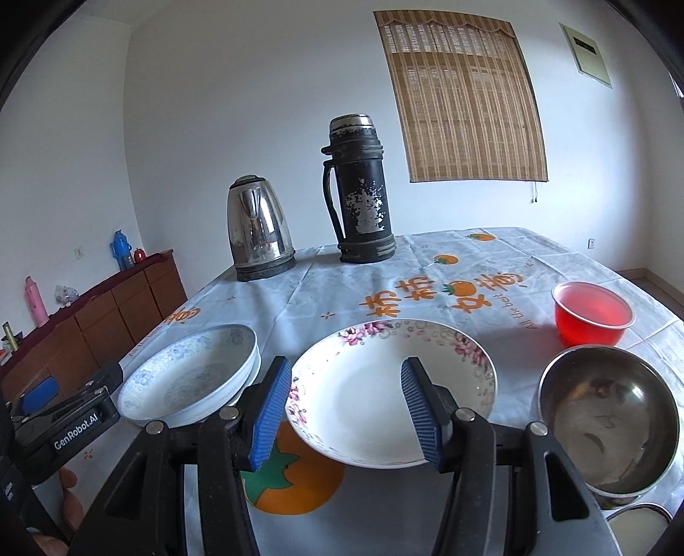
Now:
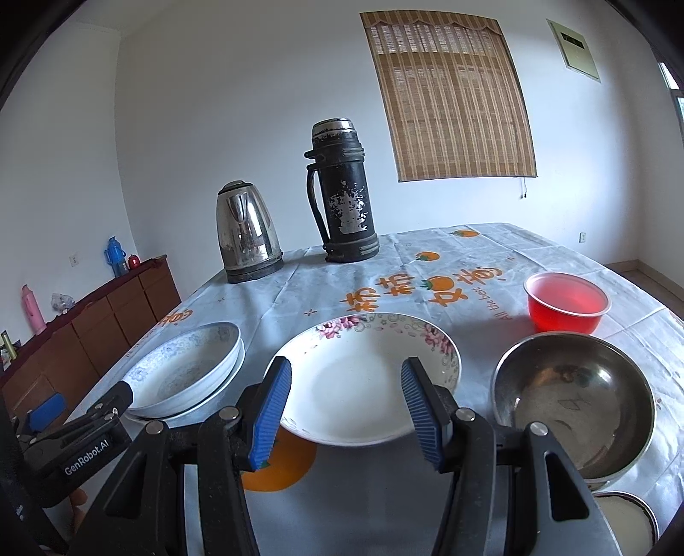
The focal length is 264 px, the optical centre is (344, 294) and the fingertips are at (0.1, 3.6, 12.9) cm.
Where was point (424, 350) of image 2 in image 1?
[452, 360]
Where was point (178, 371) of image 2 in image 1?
[186, 376]
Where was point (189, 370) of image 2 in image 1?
[198, 375]
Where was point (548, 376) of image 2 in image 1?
[583, 390]
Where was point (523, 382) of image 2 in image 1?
[558, 396]
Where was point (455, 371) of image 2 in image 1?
[490, 384]
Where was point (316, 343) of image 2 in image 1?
[339, 350]
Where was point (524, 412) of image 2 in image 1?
[559, 427]
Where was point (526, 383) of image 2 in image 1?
[561, 397]
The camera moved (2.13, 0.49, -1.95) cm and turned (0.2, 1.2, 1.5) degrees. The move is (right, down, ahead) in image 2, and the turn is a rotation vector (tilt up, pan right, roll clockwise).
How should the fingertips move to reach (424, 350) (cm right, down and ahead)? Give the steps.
Match in image 1: (452, 360)
Lens distortion: too large to triangulate
Estimated depth ≈ 25.2 cm
Right of the camera ≈ 8.0 cm
Down from the camera ≈ 5.7 cm
Offset = (right, down, depth) - fingertips = (8.0, 5.7, 25.2) - (0.1, 3.6, 12.9) = (7.9, 2.1, 12.3) cm
Between the fingers? no
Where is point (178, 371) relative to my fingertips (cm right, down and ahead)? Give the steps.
Match in image 1: (186, 376)
Lens distortion: noticeable, but triangulation still works here
With the camera's turn undone = (186, 376) rotated by (-0.2, -1.2, -1.5) degrees = (180, 382)
Parallax in y = 382 - 371 = 11 px
Pixels from centre = 382 - 294 = 88 px
Depth = (focal length · move down - pixels from centre · move ahead) / parallax = (264 · 0.49 - 88 · (-1.95)) / 11 = (129.36 - (-171.6)) / 11 = 300.96 / 11 = 27.4 cm
Right of the camera ≈ -21.0 cm
Down from the camera ≈ 9.8 cm
Offset = (right, down, depth) - fingertips = (-21.0, 9.8, 27.4) - (0.1, 3.6, 12.9) = (-21.1, 6.2, 14.5) cm
Between the fingers? no
